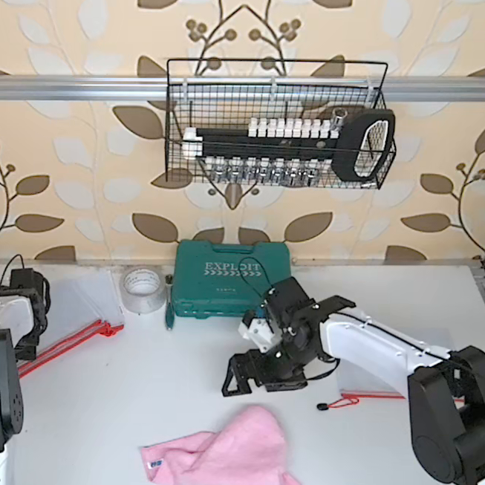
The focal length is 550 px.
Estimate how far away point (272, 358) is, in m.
0.878
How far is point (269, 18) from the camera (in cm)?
86.1
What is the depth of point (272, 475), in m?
0.849
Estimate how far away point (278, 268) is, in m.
1.189
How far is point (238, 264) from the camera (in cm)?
115.9
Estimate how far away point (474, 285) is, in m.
1.199
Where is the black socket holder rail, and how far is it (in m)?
(284, 150), 0.857 m
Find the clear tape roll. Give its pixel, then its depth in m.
(142, 290), 1.178 m
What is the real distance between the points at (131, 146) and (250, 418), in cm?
54.8
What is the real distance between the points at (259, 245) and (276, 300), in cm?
37.3
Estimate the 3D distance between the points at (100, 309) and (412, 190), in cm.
68.4
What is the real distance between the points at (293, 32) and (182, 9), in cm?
18.0
